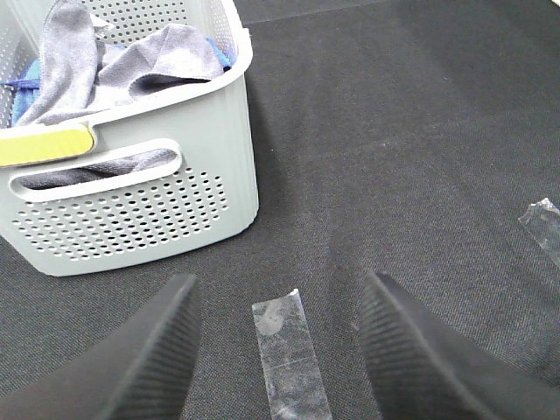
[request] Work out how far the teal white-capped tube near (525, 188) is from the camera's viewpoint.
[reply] The camera can't see the teal white-capped tube from here.
